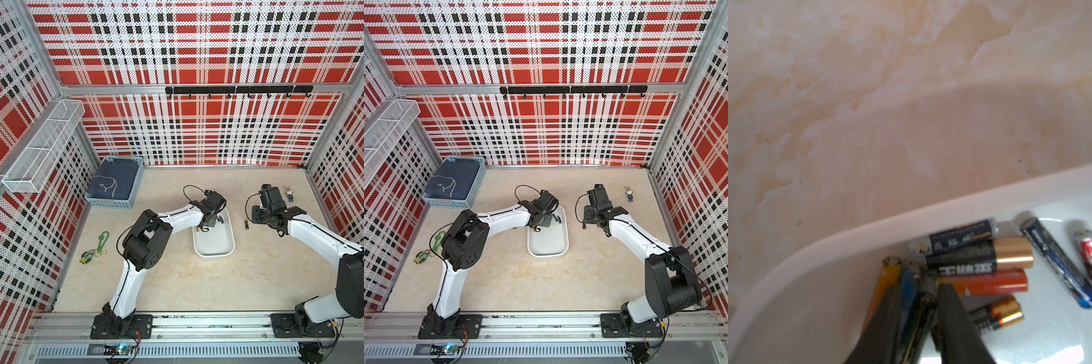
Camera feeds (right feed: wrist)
<question>Which horizontal and vertical shift centers the end effector on the dark battery seen at (917,317)?</question>
<answer>0.0 cm to the right and 0.8 cm down.</answer>
